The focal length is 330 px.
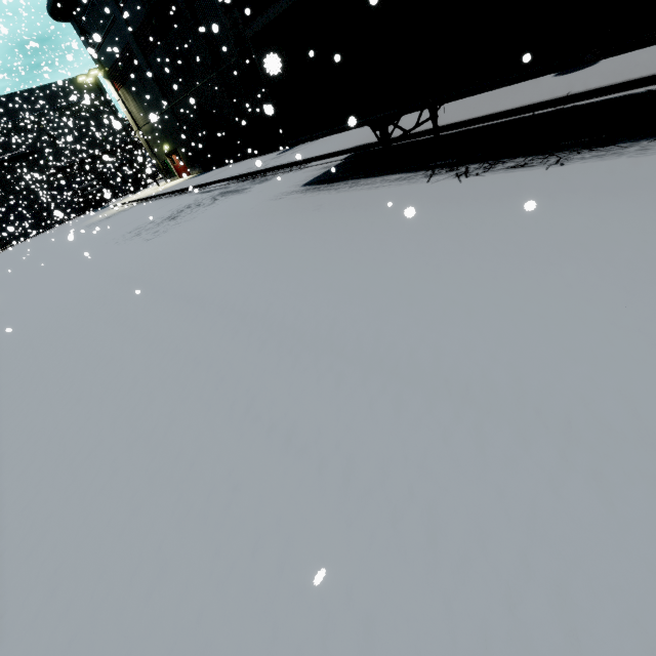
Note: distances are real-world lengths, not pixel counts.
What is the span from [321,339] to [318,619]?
2369mm

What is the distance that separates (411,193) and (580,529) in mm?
6084

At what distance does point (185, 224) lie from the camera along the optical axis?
12.4 meters

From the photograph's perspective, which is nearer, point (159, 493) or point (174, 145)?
point (159, 493)

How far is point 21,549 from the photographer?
274cm

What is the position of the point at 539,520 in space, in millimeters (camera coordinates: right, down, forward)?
(1113, 1011, 1725)

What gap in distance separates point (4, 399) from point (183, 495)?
4.87m

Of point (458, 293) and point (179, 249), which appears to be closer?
point (458, 293)

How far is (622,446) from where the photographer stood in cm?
185

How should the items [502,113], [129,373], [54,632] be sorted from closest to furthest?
[54,632] → [129,373] → [502,113]

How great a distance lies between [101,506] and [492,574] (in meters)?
3.00

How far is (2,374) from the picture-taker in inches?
246

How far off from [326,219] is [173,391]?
4.73m

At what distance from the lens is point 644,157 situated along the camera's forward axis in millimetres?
4430

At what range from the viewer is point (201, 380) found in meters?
3.78

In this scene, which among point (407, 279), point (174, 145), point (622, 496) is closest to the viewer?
point (622, 496)

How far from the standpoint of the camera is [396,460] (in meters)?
2.24

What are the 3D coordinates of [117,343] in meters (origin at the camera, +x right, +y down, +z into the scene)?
(-3.54, 0.27, 5.51)

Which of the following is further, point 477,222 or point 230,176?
point 230,176

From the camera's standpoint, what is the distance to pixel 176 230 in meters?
12.1

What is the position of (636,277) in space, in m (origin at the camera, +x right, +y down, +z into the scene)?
(2.63, -0.43, 2.80)

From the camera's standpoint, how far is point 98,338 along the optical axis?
19.7 ft

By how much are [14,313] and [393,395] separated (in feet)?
42.1
